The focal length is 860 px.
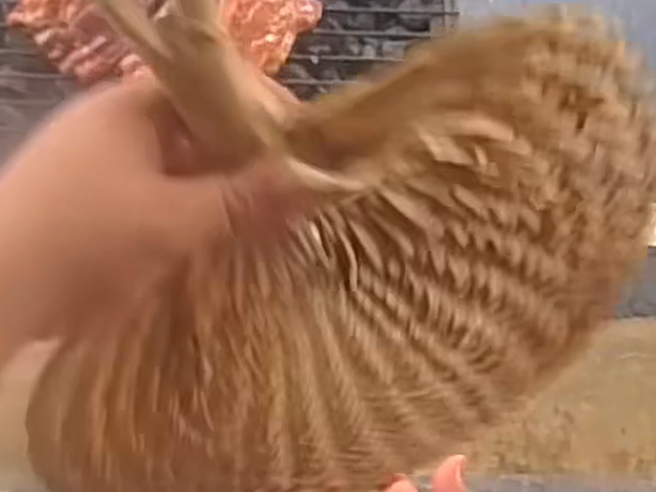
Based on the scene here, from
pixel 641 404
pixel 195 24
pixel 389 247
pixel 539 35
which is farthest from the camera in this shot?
pixel 641 404

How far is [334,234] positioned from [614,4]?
68.01 inches

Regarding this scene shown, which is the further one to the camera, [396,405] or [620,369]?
[620,369]

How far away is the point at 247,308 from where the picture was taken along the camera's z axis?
1.217 feet

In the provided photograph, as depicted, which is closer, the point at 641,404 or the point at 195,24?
the point at 195,24

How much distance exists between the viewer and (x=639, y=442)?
141.6 cm

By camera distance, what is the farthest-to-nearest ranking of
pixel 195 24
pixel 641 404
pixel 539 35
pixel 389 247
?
pixel 641 404, pixel 389 247, pixel 539 35, pixel 195 24

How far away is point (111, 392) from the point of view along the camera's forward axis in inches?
14.35

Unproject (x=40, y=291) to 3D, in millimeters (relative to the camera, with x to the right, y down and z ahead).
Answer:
(-99, 16, 291)

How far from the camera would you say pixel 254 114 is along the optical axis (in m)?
0.323

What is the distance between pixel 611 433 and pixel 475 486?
0.359 metres

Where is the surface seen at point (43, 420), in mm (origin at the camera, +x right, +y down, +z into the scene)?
(-120, 74, 355)

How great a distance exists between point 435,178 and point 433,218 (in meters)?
0.023

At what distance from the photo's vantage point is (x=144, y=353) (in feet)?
1.178

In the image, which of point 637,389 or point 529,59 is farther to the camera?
point 637,389

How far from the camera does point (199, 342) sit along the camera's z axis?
36.5 centimetres

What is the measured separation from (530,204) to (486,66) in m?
0.078

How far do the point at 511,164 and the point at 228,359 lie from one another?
0.495 feet

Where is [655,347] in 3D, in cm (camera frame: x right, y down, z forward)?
(56.1, 17.7, 148.1)

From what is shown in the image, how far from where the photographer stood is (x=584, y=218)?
1.349 ft

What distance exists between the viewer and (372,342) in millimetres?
407

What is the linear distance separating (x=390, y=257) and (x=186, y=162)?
109mm

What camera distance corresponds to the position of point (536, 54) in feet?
1.159
